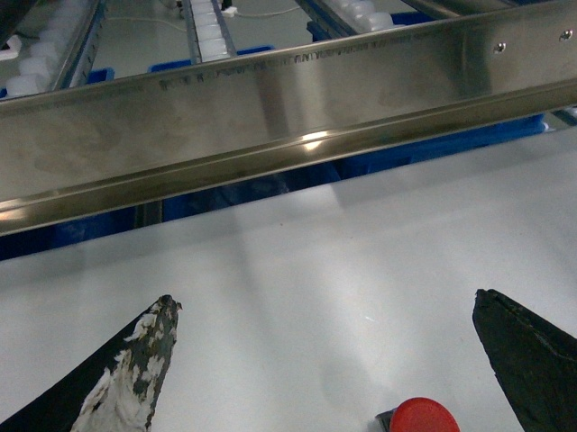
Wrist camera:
### What's the z-distance of the red button seen at (424,416) from the camera, in centimetres?
19.7 centimeters

### Along the gripper frame's vertical axis, how far is the red button seen at (424,416) from where the gripper points, in centimetres?
12.0 centimeters down

### so is the red button seen at (424,416) left of the tool tip or what
Answer yes or no.
No

